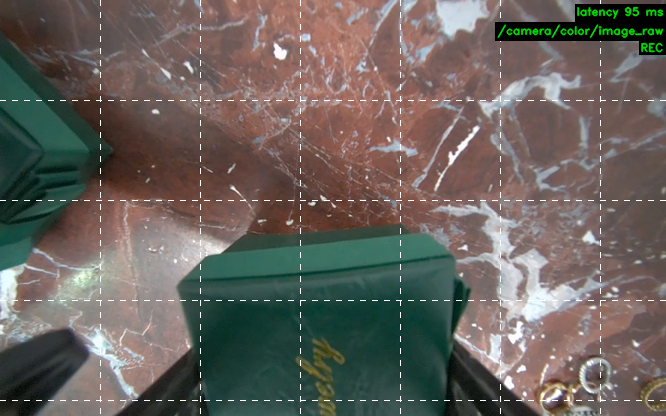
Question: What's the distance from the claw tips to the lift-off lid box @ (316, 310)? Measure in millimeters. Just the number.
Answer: 34

